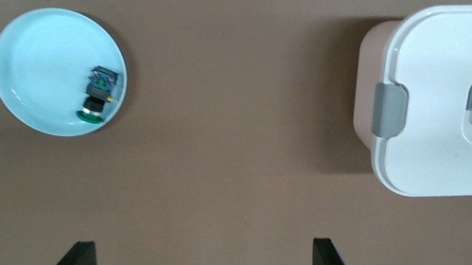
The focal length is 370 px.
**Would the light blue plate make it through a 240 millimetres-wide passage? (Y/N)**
Y

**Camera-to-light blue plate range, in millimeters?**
524 millimetres

